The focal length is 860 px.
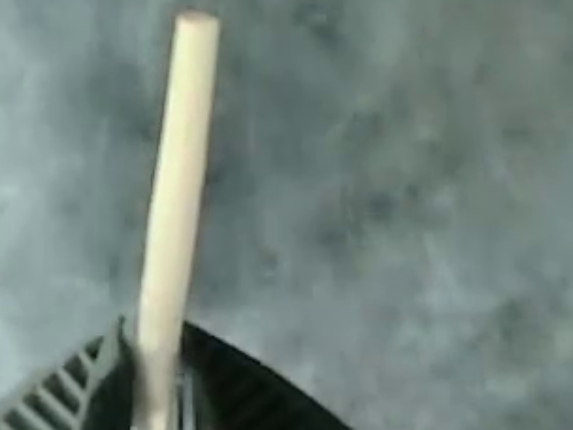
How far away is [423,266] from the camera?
13.8cm

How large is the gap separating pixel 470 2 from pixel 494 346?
60mm

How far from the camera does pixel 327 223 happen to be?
133 millimetres

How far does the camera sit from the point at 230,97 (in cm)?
12.3

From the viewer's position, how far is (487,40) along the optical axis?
0.120 meters

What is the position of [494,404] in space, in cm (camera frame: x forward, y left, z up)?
(15.9, -3.8, -3.4)

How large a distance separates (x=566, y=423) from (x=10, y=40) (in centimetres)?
11.9

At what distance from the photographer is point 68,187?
0.126 meters

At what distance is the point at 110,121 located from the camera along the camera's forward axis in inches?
4.77

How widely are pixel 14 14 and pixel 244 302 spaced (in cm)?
5.8

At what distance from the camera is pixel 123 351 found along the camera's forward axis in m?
0.116

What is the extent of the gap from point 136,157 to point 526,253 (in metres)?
0.063

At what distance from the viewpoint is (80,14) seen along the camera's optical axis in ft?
0.370

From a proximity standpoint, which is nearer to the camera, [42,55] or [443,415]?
[42,55]

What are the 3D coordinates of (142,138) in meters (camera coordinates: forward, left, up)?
(0.125, 0.021, 0.011)

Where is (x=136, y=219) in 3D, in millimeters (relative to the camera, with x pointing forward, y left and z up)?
(132, 23, -1)

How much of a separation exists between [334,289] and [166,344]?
31 millimetres

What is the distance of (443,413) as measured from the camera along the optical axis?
0.158 m

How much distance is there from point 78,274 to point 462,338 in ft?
0.214
